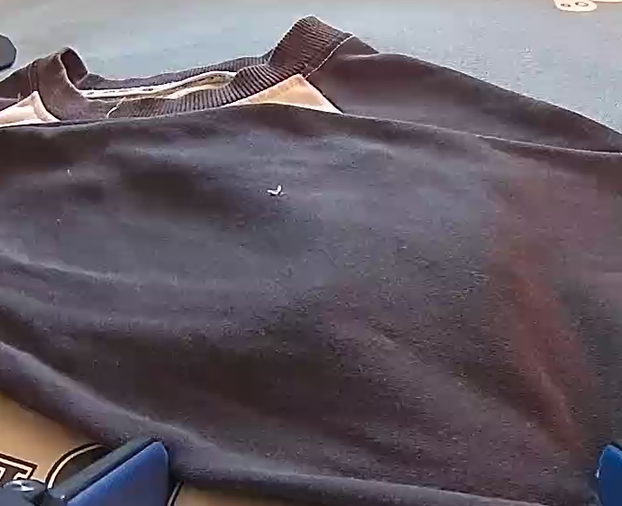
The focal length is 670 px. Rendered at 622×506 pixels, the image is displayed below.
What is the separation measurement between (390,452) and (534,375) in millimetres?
39

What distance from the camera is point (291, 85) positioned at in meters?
0.298

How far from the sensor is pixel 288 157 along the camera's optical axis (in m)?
0.234

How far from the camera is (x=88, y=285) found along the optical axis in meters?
0.199

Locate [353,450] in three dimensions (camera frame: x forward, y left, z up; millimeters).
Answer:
(144, -9, -43)

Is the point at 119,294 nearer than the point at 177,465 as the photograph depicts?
No

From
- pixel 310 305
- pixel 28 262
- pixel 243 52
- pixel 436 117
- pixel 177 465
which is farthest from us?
pixel 243 52

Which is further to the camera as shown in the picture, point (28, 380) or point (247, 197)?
point (247, 197)

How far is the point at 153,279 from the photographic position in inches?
7.74

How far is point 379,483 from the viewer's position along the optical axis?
134mm

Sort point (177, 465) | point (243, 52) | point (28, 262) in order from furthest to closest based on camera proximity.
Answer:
point (243, 52), point (28, 262), point (177, 465)

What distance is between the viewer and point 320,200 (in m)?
0.208

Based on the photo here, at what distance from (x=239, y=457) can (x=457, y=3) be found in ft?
1.099

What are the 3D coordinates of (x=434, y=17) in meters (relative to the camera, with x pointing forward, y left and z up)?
(0.373, -0.070, 0.138)

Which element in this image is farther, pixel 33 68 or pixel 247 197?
pixel 33 68

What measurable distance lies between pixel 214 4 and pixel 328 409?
0.369m

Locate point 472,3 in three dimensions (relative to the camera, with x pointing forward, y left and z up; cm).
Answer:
(39.0, -9.7, 15.6)

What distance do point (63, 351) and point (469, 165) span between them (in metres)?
0.143

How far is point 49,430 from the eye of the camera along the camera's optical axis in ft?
0.552

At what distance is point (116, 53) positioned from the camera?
0.397 m

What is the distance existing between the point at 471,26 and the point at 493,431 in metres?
0.278

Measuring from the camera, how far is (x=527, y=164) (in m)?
0.225

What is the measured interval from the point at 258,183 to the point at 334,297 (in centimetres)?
6.4
